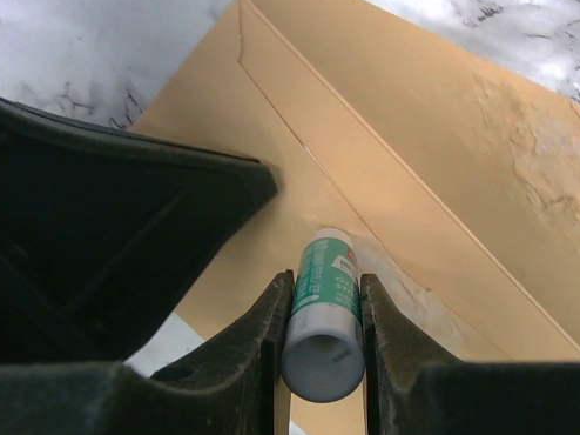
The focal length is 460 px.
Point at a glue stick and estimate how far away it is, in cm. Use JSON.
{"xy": [322, 353], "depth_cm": 10.8}
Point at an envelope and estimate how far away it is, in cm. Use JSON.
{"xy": [479, 191], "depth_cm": 15.6}
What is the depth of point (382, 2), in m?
0.15
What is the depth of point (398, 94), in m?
0.15
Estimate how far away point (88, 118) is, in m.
0.17
